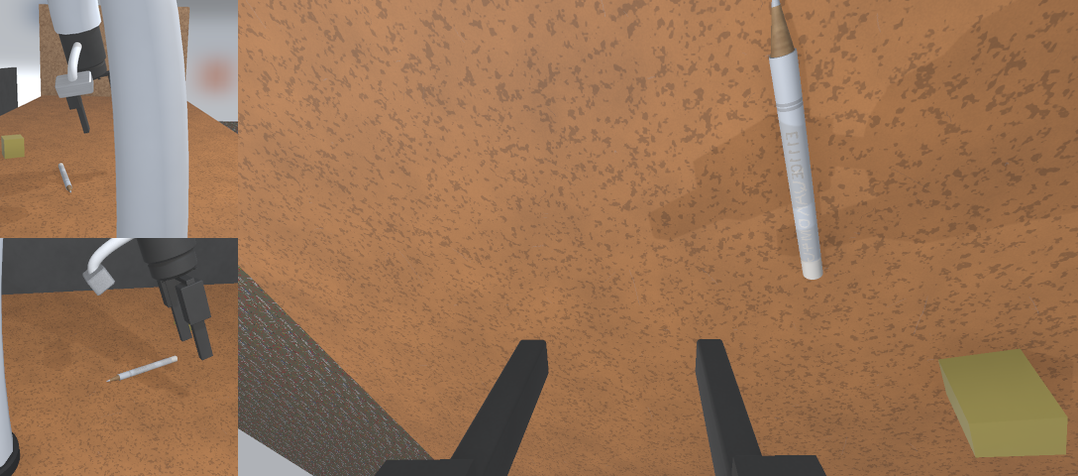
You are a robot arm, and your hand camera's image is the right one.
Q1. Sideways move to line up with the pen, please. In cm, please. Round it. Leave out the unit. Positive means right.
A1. 8

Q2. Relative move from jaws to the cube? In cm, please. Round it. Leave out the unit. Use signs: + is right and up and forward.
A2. [22, -6, 4]

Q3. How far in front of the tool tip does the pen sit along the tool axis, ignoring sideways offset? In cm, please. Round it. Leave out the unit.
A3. 4

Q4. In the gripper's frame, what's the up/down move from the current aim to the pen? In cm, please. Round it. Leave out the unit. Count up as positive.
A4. 8

